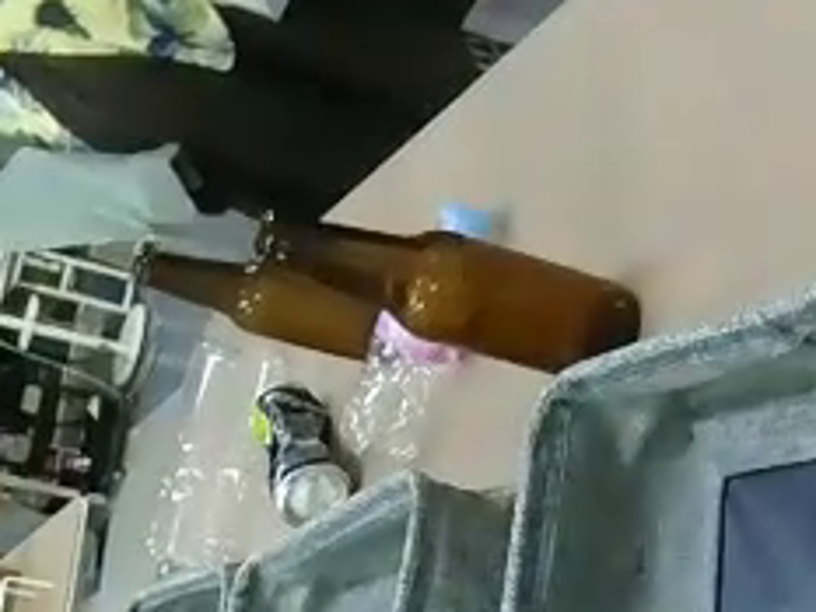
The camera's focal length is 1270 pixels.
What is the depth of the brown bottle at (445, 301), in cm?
60.1
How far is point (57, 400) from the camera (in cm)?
533.1
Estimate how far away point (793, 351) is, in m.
0.424
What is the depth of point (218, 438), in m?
1.231
